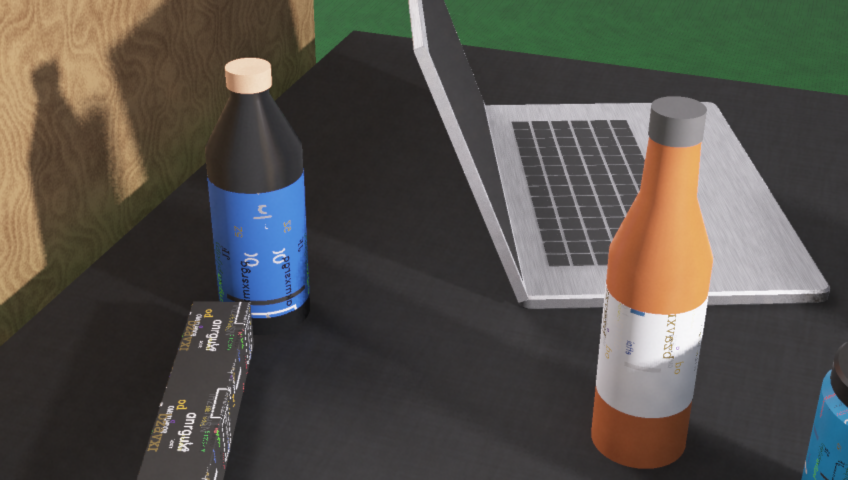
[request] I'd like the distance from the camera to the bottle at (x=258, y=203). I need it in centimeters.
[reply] In this image, the depth of the bottle at (x=258, y=203) is roughly 81.5 cm.
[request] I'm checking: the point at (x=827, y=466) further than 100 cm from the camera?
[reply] No.
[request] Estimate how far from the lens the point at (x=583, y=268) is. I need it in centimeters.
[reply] The camera is separated from the point at (x=583, y=268) by 92.9 cm.
